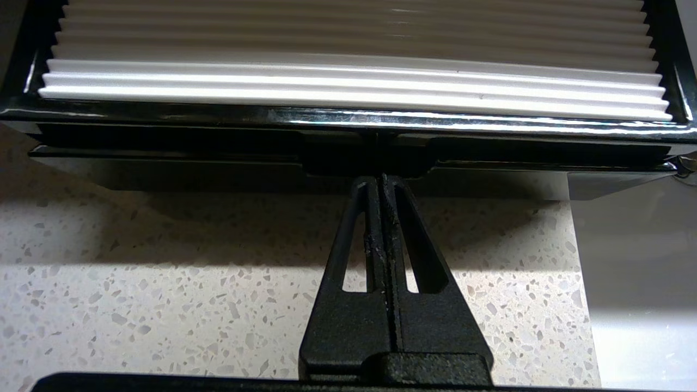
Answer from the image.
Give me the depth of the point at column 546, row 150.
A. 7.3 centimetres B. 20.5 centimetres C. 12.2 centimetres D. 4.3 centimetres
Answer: C.
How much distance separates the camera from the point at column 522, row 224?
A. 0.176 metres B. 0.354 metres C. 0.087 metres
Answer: A.
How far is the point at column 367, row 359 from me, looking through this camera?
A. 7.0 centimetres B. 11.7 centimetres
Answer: A.
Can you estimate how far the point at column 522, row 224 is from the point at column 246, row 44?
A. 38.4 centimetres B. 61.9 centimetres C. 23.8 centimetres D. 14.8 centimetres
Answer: D.
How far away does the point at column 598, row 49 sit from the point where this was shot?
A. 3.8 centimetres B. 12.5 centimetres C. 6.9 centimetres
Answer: B.
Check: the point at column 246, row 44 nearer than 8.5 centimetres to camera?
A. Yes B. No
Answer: B.
